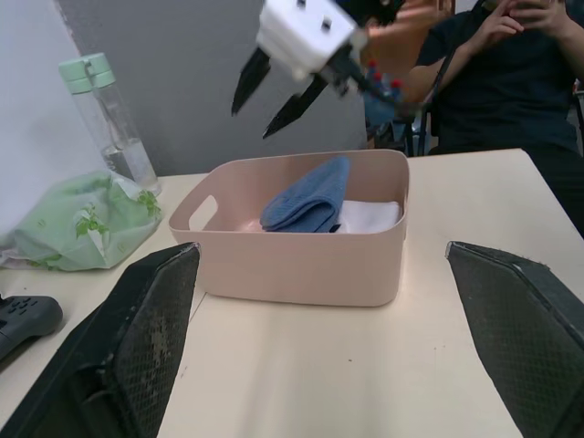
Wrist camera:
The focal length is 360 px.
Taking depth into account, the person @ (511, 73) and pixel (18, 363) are 116.8 cm apart.
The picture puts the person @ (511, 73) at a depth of 94.0 cm.
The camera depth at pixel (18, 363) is 39.6 cm.
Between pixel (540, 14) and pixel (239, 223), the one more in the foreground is pixel (239, 223).
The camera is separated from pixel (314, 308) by 36.2 cm.
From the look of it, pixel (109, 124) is 60.4 cm from the camera.
